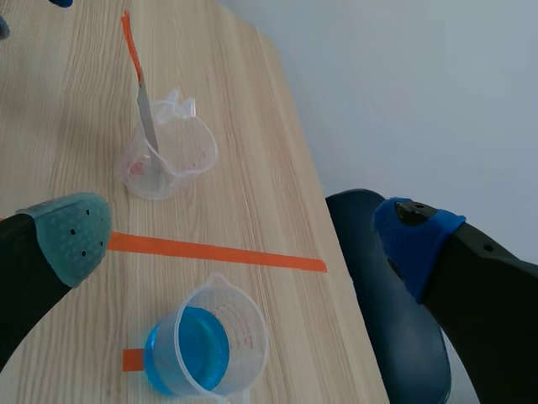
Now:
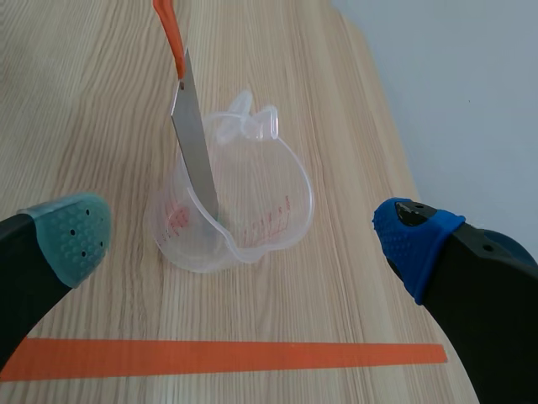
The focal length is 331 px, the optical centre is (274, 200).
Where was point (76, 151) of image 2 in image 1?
[66, 127]
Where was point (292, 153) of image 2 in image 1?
[204, 125]
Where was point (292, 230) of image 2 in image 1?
[204, 167]
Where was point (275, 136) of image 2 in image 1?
[194, 116]
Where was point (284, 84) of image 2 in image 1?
[206, 85]
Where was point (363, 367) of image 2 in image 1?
[263, 266]
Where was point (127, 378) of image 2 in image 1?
[112, 251]
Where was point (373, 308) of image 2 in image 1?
[272, 233]
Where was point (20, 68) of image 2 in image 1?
[24, 75]
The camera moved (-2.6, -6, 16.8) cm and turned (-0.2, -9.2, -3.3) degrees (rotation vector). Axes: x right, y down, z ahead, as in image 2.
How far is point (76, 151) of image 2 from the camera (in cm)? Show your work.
Match in image 1: (66, 127)
Lens distortion: small
Corrected for the turn = (66, 127) rotated by (0.2, 9.2, 3.3) degrees = (138, 122)
Disparity in x = 138 - 76 = 62 px
Pixels from centre = 138 - 274 = -136 px
Depth = (focal length × move right - pixels from centre × move ahead) / disparity = (331 × (-2.6) - (-136) × 16.8) / 62 = (-860.6 - (-2284.8)) / 62 = 1424.2 / 62 = 23.0 cm
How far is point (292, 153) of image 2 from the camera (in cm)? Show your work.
Match in image 1: (204, 125)
Lens distortion: small
Corrected for the turn = (204, 125) rotated by (0.2, 9.2, 3.3) degrees = (262, 123)
Disparity in x = 262 - 292 = -30 px
Pixels from centre = 262 - 274 = -12 px
Depth = (focal length × move right - pixels from centre × move ahead) / disparity = (331 × (-2.6) - (-12) × 16.8) / (-30) = (-860.6 - (-201.6)) / (-30) = -659 / (-30) = 22.0 cm
